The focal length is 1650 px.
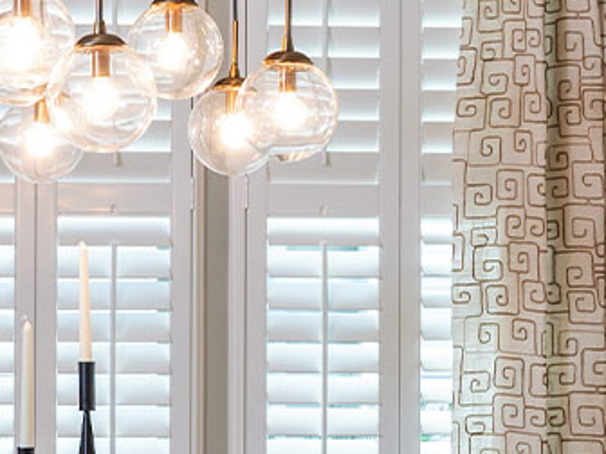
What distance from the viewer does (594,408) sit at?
3598 millimetres

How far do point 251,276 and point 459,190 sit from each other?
51 centimetres

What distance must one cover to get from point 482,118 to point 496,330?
469 millimetres

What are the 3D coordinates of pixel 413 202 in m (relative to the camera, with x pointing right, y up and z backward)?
(0.25, 0.06, -3.77)

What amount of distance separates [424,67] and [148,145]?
0.65 meters

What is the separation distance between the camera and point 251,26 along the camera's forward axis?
381 cm

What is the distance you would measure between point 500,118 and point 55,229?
1.02 meters

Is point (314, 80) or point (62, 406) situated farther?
point (62, 406)

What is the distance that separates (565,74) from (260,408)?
39.8 inches

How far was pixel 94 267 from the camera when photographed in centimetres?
375

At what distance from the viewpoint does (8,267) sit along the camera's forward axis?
3719mm

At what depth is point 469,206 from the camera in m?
3.64

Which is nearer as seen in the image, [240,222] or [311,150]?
[311,150]

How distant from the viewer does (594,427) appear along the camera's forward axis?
11.8 feet

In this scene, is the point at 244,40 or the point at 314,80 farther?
the point at 244,40

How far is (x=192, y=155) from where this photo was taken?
3.77 metres

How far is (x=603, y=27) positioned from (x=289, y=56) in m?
1.60

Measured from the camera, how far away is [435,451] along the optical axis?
3.77 meters

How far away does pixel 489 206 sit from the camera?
362cm

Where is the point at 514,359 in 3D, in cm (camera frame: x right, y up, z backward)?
(46, -29, -358)

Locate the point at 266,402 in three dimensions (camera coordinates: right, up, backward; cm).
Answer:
(-8, -40, -374)
